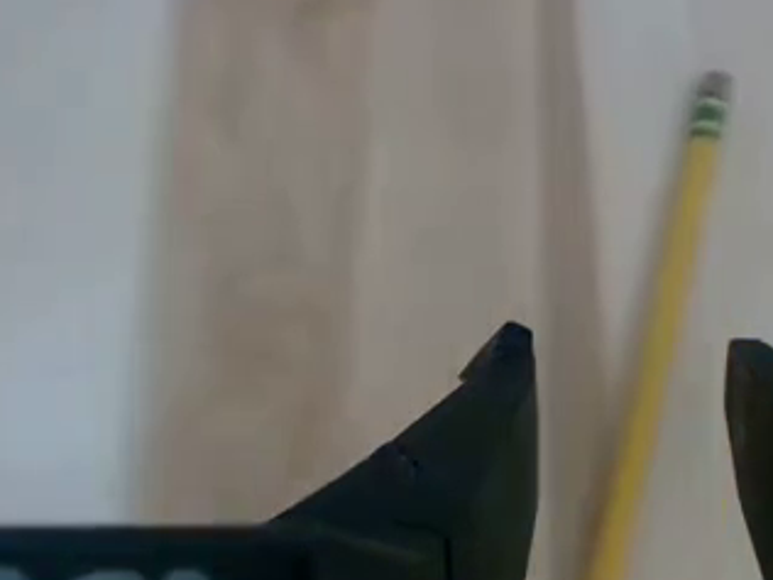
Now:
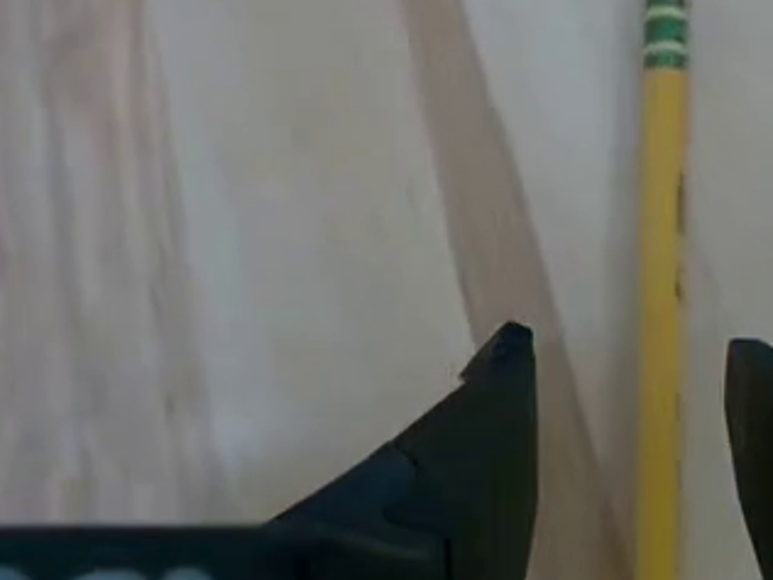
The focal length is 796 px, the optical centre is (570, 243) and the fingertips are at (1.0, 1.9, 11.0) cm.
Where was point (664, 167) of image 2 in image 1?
[688, 208]
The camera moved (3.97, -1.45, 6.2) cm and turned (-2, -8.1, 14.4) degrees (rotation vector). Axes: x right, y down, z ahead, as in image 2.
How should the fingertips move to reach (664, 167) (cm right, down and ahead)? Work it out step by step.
Same point in image 1: (688, 208)
Lens distortion: small
Corrected for the turn = (688, 208) rotated by (2, 8.1, -14.4) degrees = (789, 135)
Parallax in x = 789 - 664 = 125 px
Pixels from centre = 789 - 570 = 219 px
Depth = (focal length * move right - pixels from centre * move ahead) / parallax = (796 * 3.97 - 219 * 6.2) / 125 = (3160.12 - 1357.8) / 125 = 1802.32 / 125 = 14.4 cm
Right of the camera = (x - centre x) * depth / focal length = (664 - 570) * 14.4 / 796 = 1.7 cm
Down from the camera = (y - centre y) * depth / focal length = (167 - 243) * 14.4 / 796 = -1.4 cm
Offset = (right, down, depth) - fingertips = (1.7, -1.4, 14.4) - (1.0, 1.9, 11.0) = (0.7, -3.3, 3.4) cm
Would the fingertips close on that exact spot? no
